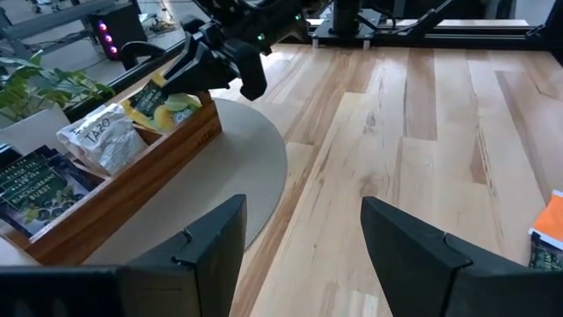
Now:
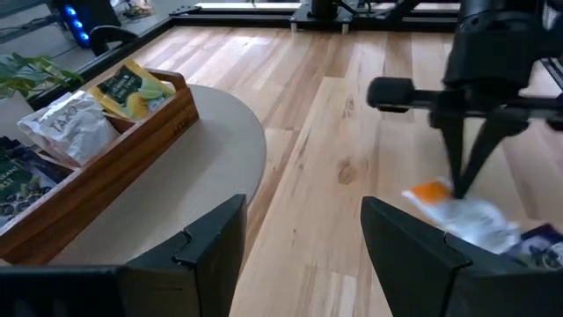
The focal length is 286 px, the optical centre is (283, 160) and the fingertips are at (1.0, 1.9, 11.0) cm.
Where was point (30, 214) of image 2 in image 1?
[64, 220]
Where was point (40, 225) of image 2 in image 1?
[73, 231]
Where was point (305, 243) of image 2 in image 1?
[325, 260]
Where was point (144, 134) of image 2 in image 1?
[170, 145]
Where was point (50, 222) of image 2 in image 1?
[81, 228]
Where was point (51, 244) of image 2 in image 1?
[81, 248]
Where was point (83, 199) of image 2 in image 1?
[111, 207]
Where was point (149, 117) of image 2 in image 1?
[175, 129]
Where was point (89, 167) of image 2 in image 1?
[118, 177]
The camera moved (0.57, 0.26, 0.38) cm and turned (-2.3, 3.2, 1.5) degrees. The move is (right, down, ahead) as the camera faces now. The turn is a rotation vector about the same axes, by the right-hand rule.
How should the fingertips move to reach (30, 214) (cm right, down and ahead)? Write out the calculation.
In image 1: (64, 220)
Lens distortion: small
Corrected for the turn = (64, 220) rotated by (2.3, -3.2, -1.5) degrees = (41, 217)
Parallax in x = 41 - 30 = 11 px
Pixels from centre = 41 - 283 = -242 px
Depth = (focal length * move right - pixels from centre * move ahead) / parallax = (286 * 0.57 - (-242) * 0.38) / 11 = (163.02 - (-91.96)) / 11 = 254.98 / 11 = 23.2 cm
Right of the camera: about -20.8 cm
Down from the camera: about 4.4 cm
Offset = (right, down, depth) - fingertips = (-20.8, 4.4, 23.2) - (1.0, 1.9, 11.0) = (-21.8, 2.5, 12.2) cm
Would the fingertips close on that exact spot? no
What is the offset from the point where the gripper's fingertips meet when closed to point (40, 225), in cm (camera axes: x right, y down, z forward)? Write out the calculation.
In image 1: (73, 231)
Lens distortion: small
Corrected for the turn = (73, 231) rotated by (2.3, -3.2, -1.5) degrees = (51, 228)
Parallax in x = 51 - 40 = 11 px
Pixels from centre = 51 - 283 = -232 px
Depth = (focal length * move right - pixels from centre * move ahead) / parallax = (286 * 0.57 - (-232) * 0.38) / 11 = (163.02 - (-88.16)) / 11 = 251.18 / 11 = 22.8 cm
Right of the camera: about -19.6 cm
Down from the camera: about 5.3 cm
Offset = (right, down, depth) - fingertips = (-19.6, 5.3, 22.8) - (1.0, 1.9, 11.0) = (-20.6, 3.4, 11.8) cm
Would the fingertips close on that exact spot? no
